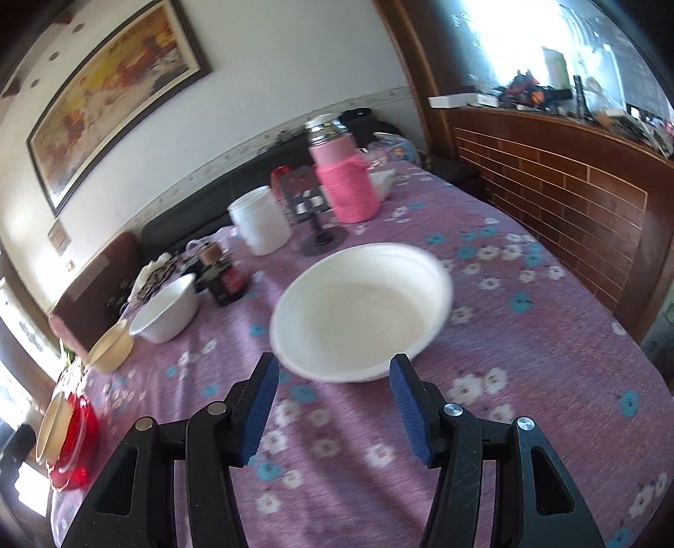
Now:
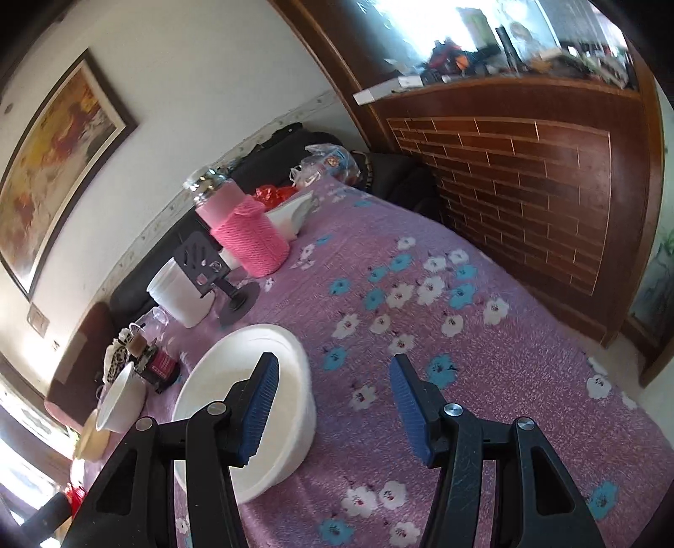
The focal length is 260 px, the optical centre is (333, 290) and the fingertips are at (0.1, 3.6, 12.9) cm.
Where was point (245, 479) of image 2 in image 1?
[341, 363]
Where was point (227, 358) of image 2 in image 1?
[343, 267]
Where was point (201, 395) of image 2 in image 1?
[310, 297]
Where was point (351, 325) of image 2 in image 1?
[449, 266]
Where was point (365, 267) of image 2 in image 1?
[457, 230]
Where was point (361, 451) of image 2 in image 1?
[464, 350]
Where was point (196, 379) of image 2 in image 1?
[303, 283]
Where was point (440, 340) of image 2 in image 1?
[519, 284]
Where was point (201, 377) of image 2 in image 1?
[310, 282]
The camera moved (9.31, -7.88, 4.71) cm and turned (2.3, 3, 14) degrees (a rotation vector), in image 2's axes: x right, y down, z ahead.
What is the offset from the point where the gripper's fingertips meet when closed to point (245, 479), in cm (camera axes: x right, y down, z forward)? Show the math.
Same point in image 1: (341, 363)
Lens distortion: too large to triangulate
Estimated depth ≈ 15.2 cm
Right of the camera ≈ -6.8 cm
Down from the camera ≈ 14.5 cm
From the fingertips = (right, down, depth) - fingertips = (-6.8, 14.5, 15.2) - (0.1, 3.6, 12.9) = (-6.9, 10.9, 2.3) cm
Between the fingers? no
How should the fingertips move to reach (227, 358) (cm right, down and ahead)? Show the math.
Same point in image 1: (343, 267)
Lens distortion: too large to triangulate
Estimated depth ≈ 22.7 cm
Right of the camera ≈ -10.1 cm
Down from the camera ≈ 6.4 cm
From the fingertips = (right, down, depth) - fingertips = (-10.1, 6.4, 22.7) - (0.1, 3.6, 12.9) = (-10.2, 2.8, 9.8) cm
Between the fingers? no
